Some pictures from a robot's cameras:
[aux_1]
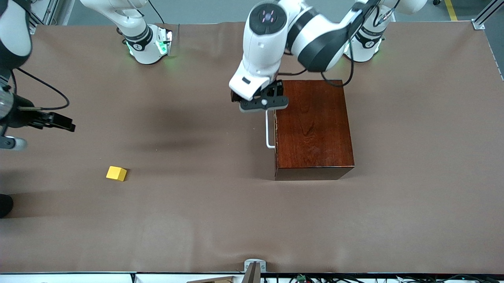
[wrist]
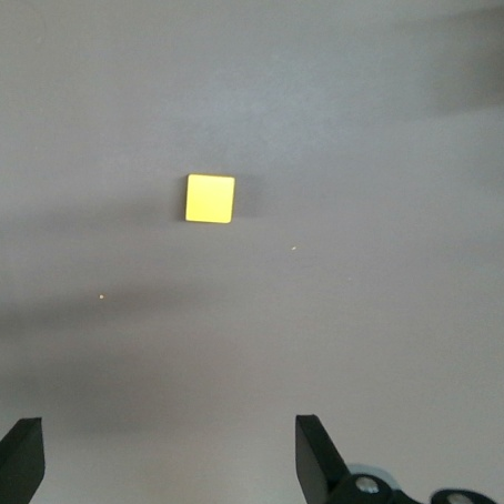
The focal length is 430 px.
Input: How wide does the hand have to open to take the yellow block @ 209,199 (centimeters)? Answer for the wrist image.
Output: 5.0 cm
